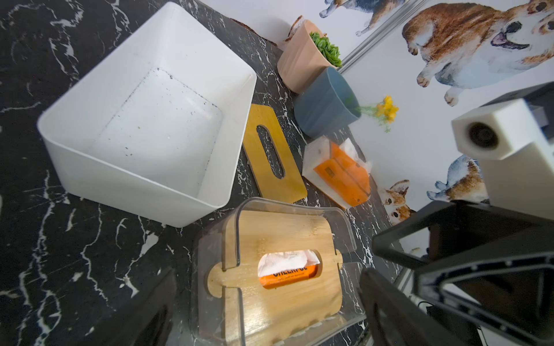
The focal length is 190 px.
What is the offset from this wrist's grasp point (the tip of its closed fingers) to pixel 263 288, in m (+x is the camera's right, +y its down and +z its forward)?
(-0.007, 0.052, 0.081)

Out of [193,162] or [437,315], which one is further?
[437,315]

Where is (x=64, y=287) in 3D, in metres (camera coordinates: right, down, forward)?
(-0.163, 0.088, 0.153)

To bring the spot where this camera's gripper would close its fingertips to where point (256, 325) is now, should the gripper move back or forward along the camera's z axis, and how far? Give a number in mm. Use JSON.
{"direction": "forward", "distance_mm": 66}

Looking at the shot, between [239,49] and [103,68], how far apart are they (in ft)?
1.201

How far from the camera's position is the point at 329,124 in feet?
1.494

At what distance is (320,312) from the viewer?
0.210 metres

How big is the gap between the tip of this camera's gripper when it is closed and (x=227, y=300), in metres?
0.080

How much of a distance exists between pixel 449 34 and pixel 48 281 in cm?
95.9

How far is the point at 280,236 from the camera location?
208mm

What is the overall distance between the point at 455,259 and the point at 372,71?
0.779m

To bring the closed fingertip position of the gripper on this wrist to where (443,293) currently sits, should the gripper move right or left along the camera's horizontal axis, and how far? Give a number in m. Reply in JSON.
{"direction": "right", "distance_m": 0.117}

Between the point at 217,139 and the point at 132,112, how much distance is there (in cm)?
11.0

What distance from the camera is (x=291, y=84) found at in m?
0.531

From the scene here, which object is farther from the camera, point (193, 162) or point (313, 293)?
point (193, 162)

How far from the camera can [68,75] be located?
0.208 m

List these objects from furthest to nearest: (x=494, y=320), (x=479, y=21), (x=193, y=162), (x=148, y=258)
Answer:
(x=479, y=21) > (x=193, y=162) > (x=148, y=258) > (x=494, y=320)

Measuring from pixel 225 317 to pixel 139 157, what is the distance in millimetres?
183

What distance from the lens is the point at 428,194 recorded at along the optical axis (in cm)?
62.6

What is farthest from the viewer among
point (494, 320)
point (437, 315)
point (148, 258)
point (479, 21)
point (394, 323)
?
point (479, 21)

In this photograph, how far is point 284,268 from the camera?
20.4 cm

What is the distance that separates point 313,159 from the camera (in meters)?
0.417

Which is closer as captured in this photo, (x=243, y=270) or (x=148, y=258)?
(x=243, y=270)

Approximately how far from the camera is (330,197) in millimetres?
447

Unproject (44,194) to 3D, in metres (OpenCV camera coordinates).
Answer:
(-0.193, 0.020, 0.164)

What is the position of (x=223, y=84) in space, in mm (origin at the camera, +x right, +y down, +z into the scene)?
(-75, -126, 306)

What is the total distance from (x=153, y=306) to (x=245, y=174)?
9.64 inches
